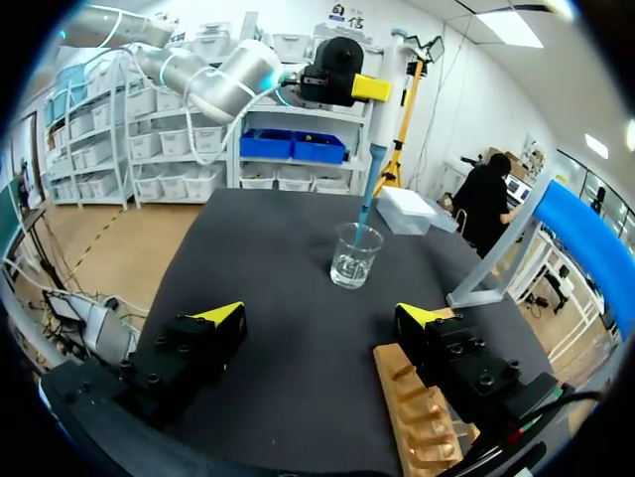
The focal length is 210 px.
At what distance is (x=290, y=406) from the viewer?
0.157m

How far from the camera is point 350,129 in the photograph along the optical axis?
202.9 centimetres

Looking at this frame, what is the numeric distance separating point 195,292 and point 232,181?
1634mm

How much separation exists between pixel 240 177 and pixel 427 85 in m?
2.200

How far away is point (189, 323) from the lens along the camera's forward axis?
0.064m

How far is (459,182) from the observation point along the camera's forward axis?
76.65 inches

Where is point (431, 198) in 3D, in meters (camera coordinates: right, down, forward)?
(1.430, -0.448, 2.457)

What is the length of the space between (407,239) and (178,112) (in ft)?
6.156

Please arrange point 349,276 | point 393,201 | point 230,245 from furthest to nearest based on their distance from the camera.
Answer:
point 393,201
point 230,245
point 349,276

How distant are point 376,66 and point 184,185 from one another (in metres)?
1.933

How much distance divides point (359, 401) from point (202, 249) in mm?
330

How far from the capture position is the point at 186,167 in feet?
5.497

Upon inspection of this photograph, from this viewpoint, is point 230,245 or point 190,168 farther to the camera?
point 190,168

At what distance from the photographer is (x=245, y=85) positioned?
0.963 feet

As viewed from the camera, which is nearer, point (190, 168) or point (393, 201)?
point (393, 201)

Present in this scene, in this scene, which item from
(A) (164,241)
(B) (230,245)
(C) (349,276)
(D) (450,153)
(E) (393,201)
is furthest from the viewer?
(D) (450,153)

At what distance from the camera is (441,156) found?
87.29 inches

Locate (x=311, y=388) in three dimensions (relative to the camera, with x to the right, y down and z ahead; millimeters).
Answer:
(-11, 166, 179)

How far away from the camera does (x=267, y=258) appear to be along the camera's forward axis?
33.8cm

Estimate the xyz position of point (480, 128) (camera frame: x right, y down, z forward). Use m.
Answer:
(2.231, -1.455, 2.037)

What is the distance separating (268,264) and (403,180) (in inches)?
94.31

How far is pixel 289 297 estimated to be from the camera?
0.281m

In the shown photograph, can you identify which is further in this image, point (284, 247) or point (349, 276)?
point (284, 247)
